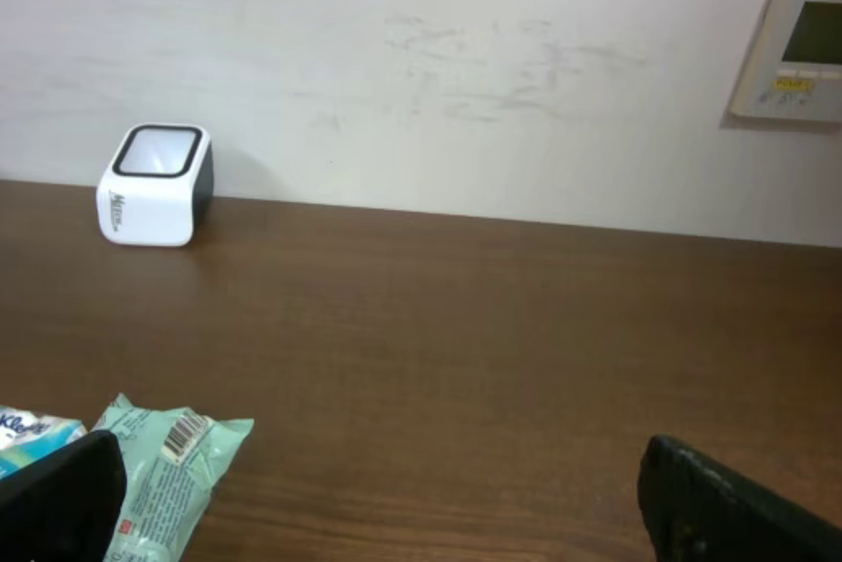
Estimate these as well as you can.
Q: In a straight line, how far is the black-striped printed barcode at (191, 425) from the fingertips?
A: 20.6 cm.
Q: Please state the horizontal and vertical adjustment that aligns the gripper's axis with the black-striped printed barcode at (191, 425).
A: Left by 9.7 cm, down by 11.5 cm.
